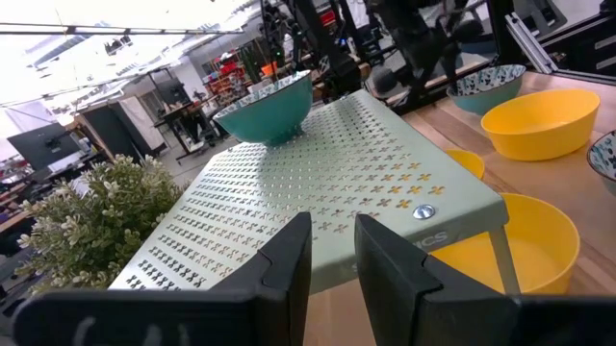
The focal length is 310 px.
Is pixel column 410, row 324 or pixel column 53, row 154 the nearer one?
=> pixel column 410, row 324
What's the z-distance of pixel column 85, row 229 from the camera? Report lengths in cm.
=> 30.2
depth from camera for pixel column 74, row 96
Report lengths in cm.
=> 382.4
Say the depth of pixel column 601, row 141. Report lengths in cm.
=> 28.2
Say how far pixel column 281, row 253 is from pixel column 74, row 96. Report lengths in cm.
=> 486.0
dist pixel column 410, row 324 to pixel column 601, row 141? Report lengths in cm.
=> 33.3
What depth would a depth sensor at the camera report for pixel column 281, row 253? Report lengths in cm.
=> 7.4
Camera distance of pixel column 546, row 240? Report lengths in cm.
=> 24.1
